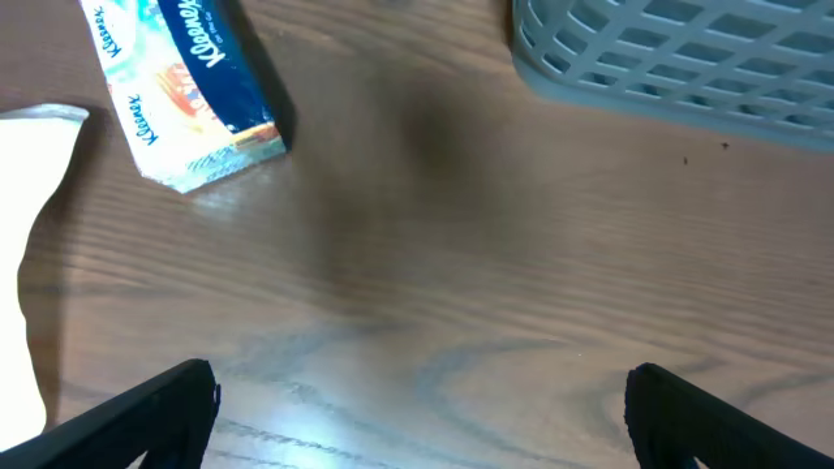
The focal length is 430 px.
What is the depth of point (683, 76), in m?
0.242
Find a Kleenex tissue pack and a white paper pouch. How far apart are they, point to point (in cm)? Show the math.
Kleenex tissue pack: pixel (189, 85), depth ≈ 22.7 cm
White paper pouch: pixel (11, 313), depth ≈ 22.2 cm
Gap in the image plane ≈ 15.3 cm
Depth gap = 22.7 - 22.2 = 0.5 cm
Straight-line distance = √(gap in the image plane² + depth gap²) = √(15.3² + 0.5²) = 15.3 cm
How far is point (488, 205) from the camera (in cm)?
29.4
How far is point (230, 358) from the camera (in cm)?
25.6
